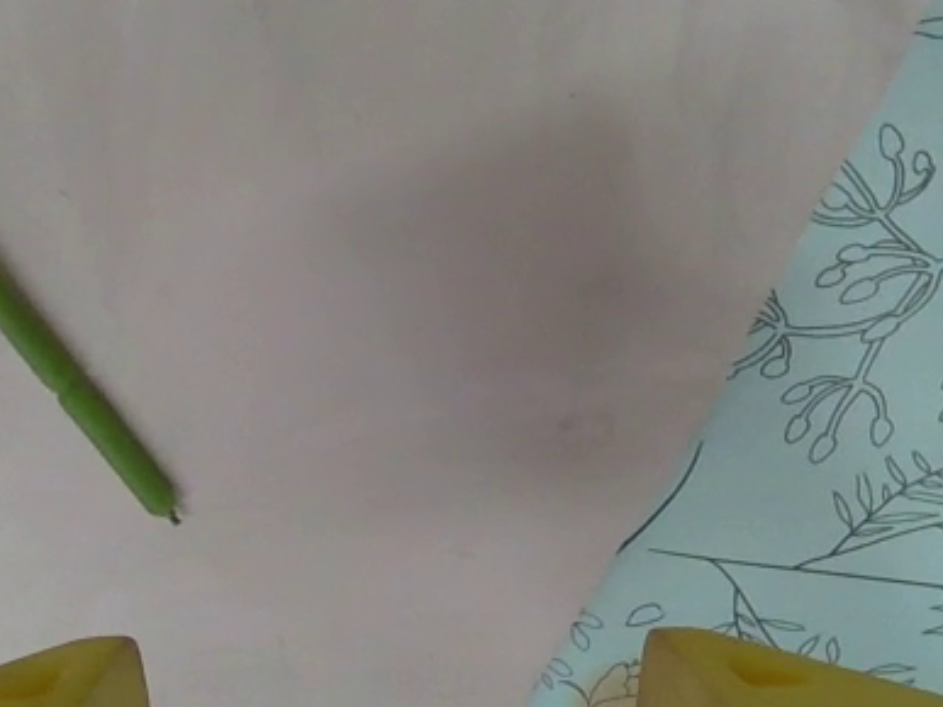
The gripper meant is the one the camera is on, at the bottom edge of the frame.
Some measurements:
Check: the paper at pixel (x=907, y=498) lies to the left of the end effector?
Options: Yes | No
No
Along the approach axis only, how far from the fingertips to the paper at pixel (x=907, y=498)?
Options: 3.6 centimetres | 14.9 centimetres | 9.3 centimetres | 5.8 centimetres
5.8 centimetres
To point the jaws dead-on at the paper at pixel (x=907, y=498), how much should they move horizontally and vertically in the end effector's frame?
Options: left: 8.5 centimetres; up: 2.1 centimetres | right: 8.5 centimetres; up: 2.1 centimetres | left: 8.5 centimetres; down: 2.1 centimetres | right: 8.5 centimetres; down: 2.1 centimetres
right: 8.5 centimetres; down: 2.1 centimetres
